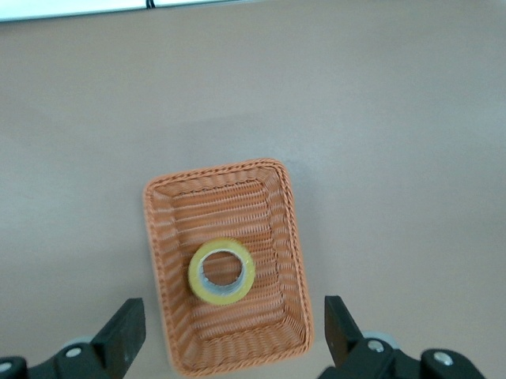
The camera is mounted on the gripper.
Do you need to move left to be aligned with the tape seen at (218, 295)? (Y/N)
Y.
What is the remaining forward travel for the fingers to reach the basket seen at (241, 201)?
40.2cm.
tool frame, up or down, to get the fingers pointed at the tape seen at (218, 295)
Down.
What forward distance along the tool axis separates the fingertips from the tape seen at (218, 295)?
35.3cm.
